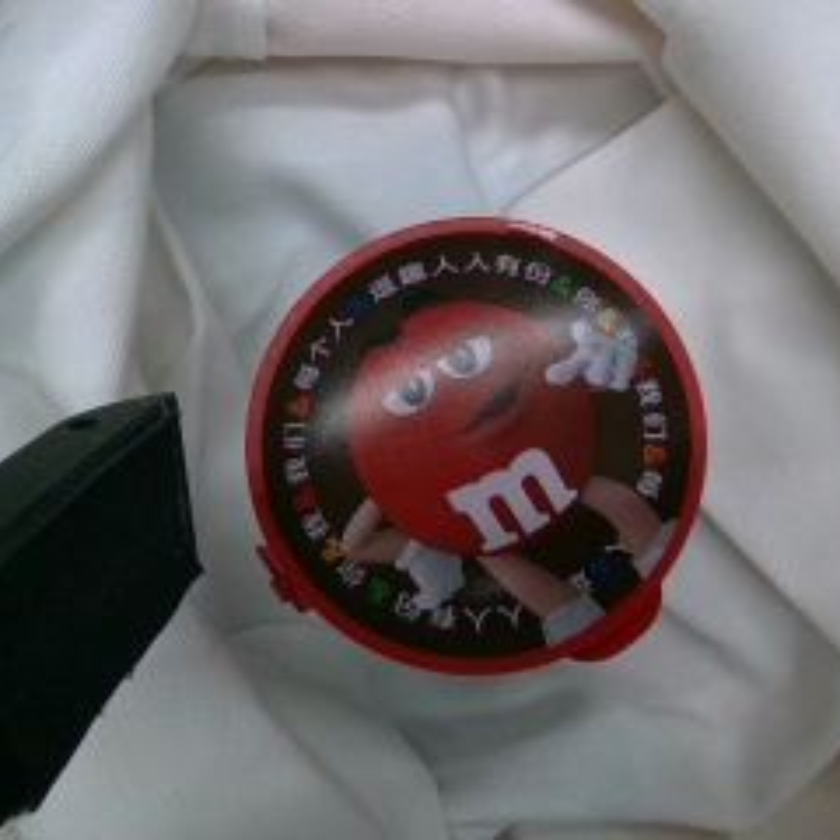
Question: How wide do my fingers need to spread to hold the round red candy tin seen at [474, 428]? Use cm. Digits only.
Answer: 6.3

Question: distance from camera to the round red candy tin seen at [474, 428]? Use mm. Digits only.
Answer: 105

